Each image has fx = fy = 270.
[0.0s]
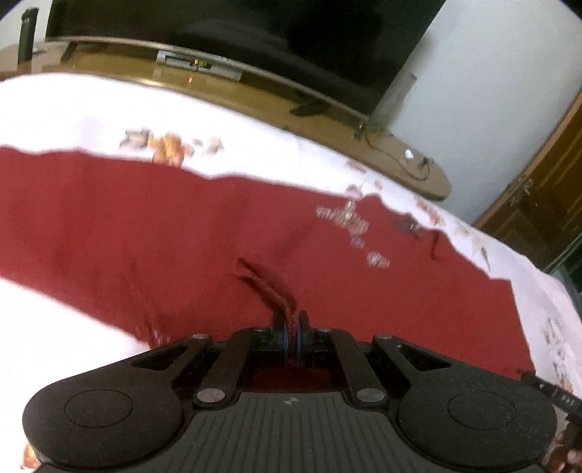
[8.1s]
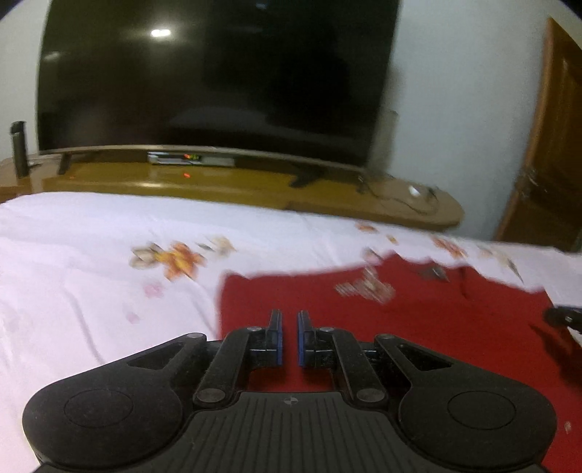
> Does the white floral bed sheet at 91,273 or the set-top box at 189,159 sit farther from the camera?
The set-top box, it's more distant.
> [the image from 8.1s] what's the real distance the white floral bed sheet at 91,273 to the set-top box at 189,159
0.632 m or so.
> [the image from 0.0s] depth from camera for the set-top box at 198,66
The camera is 0.617 m from the set-top box at 198,66.
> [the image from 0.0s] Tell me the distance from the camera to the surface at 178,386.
That's 0.065 m.
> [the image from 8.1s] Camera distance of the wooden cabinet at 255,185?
The camera is 0.698 m from the wooden cabinet at 255,185.
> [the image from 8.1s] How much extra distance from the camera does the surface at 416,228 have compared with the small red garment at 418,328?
The surface at 416,228 sits 0.500 m further back.
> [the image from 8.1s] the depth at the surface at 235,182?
The depth is 0.702 m.
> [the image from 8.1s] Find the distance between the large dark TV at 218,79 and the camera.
Around 0.619 m.
